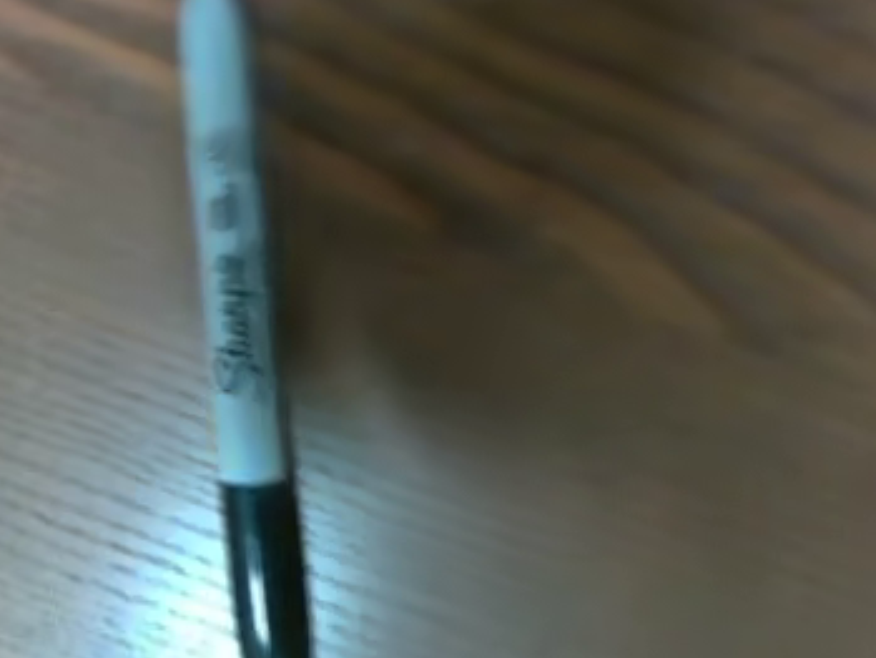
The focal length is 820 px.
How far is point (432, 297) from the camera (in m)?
0.15
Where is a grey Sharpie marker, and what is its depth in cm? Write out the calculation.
Pixel: (234, 342)
Edges: (212, 357), (275, 350)
Apparent size = √((275 - 212)² + (357 - 350)²) = 63 px
Actual size ≈ 1.1 cm
Distance = focal length × actual size / apparent size = 820 × 1.1 / 63 = 14.3 cm
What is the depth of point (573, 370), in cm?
15.7
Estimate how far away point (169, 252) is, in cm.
15.3
